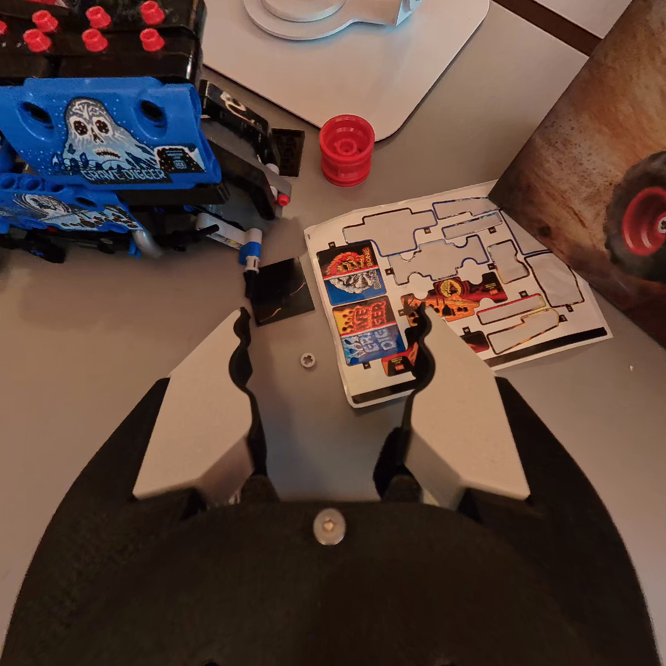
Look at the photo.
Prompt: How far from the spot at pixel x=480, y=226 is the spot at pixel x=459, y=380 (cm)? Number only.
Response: 11.7

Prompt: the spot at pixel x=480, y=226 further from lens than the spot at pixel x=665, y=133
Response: yes

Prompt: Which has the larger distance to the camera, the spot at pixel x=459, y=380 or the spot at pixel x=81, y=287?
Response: spot at pixel x=81, y=287

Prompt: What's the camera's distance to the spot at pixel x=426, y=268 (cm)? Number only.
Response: 15.7

